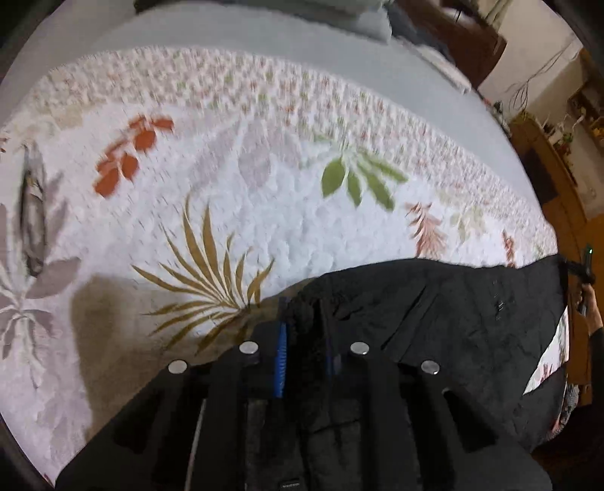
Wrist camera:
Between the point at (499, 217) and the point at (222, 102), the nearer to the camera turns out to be the point at (222, 102).
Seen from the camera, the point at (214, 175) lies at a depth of 15.2 centimetres.
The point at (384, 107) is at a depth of 29.8 centimetres.
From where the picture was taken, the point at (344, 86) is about 28.0 centimetres away.
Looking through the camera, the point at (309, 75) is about 25.8 centimetres away.
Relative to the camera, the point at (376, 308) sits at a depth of 15.8 centimetres.
